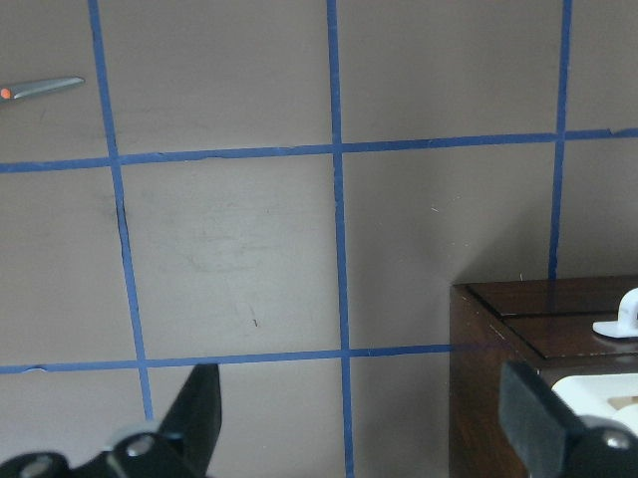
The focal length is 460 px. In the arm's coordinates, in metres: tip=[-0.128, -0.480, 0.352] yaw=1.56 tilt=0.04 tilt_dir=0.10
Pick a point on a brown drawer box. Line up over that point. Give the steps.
Brown drawer box: pixel (548, 330)
Where the gripper would land: (331, 246)
Gap right in the picture ≈ 0.187 m
Gap up in the picture ≈ -0.057 m
Picture right, in the arm's axes = (cos(yaw), sin(yaw)) = (cos(1.56), sin(1.56)) = (0.011, 1.000)
Picture up, in the arm's axes = (-sin(yaw), cos(yaw)) = (-1.000, 0.011)
Move = gap right × picture right + gap up × picture up = 0.187 × (0.011, 1.000) + (-0.057) × (-1.000, 0.011) = (0.059, 0.186) m
New position = tip + move = (-0.128, -0.480) + (0.059, 0.186) = (-0.069, -0.294) m
Length of the move = √(0.059² + 0.186²) = 0.195 m
Lined up already (within 0.02 m)? 0.195 ≥ 0.02, so no
